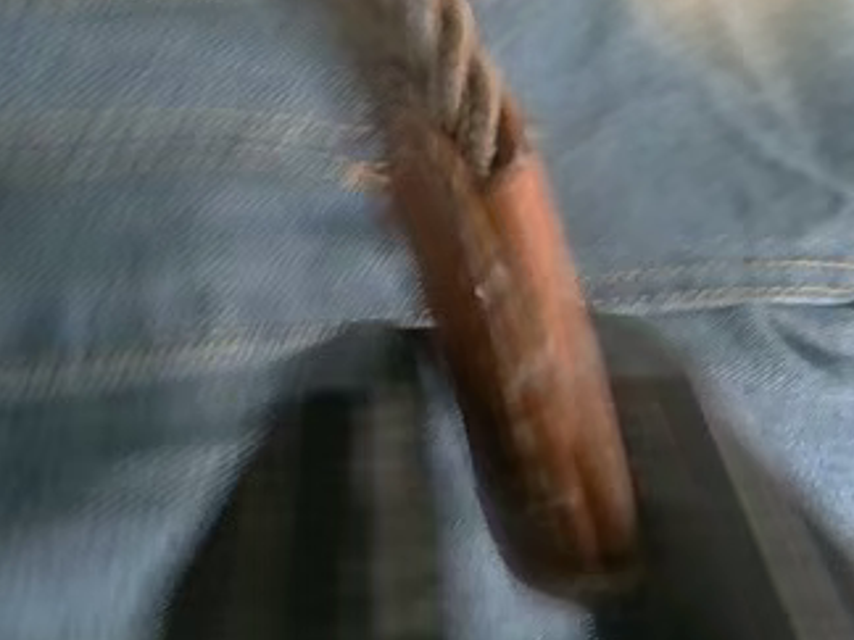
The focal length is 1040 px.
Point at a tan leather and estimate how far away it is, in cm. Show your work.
Location: (496, 269)
Edges: (460, 156), (589, 585)
Size in the image = √((589 − 460)² + (585 − 156)²) = 448 px
True size ≈ 2.9 cm
Distance = focal length × true size ÷ size in the image = 1040 × 2.9 ÷ 448 = 6.7 cm
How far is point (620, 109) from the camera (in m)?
0.258
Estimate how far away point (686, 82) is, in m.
0.277
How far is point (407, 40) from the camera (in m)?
0.067
